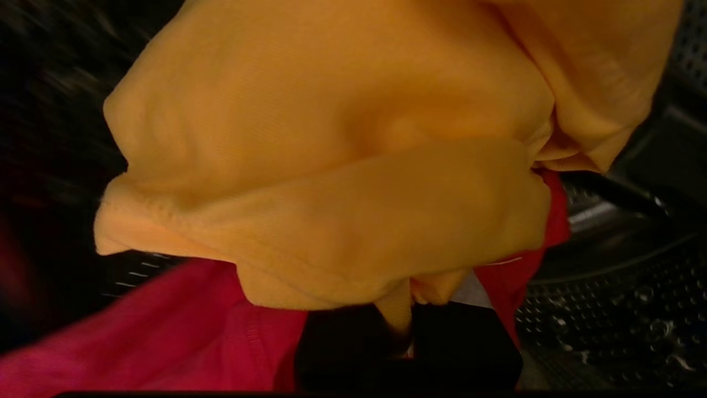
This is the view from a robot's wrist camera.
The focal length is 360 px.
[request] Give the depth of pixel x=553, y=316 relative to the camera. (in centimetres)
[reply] approx. 40.0 centimetres
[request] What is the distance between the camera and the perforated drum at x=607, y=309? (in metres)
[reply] approx. 0.373 metres
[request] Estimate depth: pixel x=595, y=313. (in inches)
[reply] approx. 14.8 inches
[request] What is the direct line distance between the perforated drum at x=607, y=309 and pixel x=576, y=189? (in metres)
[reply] approx. 0.141 metres
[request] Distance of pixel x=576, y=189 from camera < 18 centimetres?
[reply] no
